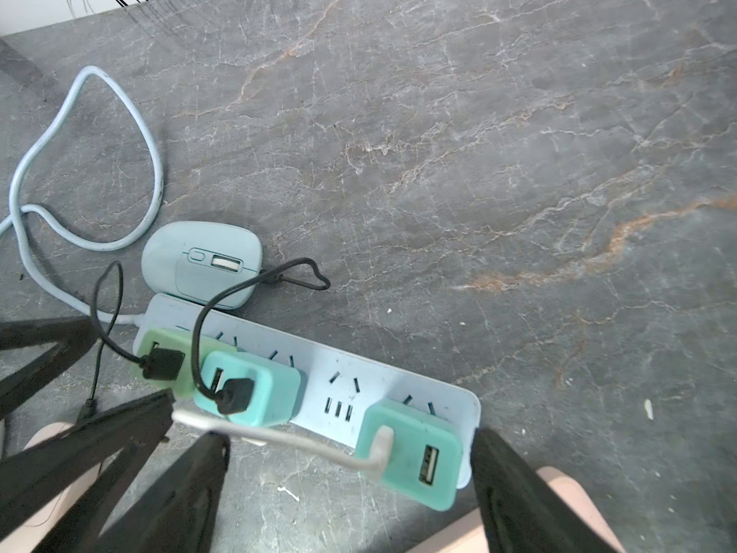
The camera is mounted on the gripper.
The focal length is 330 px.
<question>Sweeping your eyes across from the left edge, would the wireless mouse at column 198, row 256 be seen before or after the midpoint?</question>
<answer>Before.</answer>
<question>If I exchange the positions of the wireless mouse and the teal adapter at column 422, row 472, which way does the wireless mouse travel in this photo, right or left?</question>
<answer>Right.</answer>
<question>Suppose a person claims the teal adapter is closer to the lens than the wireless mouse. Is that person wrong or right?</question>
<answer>Right.</answer>
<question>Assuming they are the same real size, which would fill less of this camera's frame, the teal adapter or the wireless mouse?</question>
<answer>The wireless mouse.</answer>
